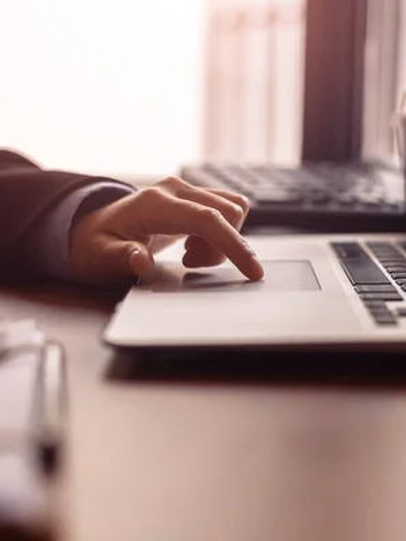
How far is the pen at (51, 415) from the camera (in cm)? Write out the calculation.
Opposite edges: (52, 340), (51, 473)
Physical size across the line of sight ≈ 5.2 cm
Apparent size = √((52 − 51)² + (473 − 340)²) = 133 px
Focal length ≈ 880 px
Depth = focal length × physical size / apparent size = 880 × 5.2 / 133 = 34.4 cm
